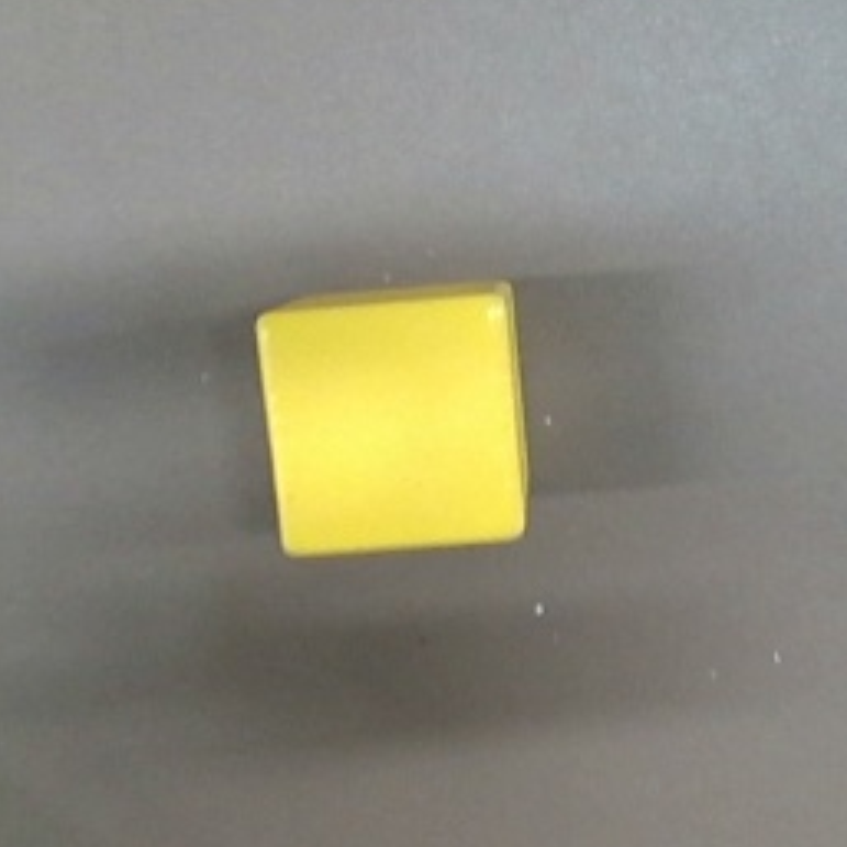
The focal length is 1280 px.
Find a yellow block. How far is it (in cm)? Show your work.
Position in the image: (393, 390)
Opposite edges: (383, 290), (405, 550)
Size in pixels = √((405 - 383)² + (550 - 290)²) = 261 px
True size ≈ 5.5 cm
Distance = focal length · true size / size in pixels = 1280 · 5.5 / 261 = 27.0 cm
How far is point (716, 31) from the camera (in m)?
0.292
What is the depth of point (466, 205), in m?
0.302
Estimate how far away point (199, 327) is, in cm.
31.0
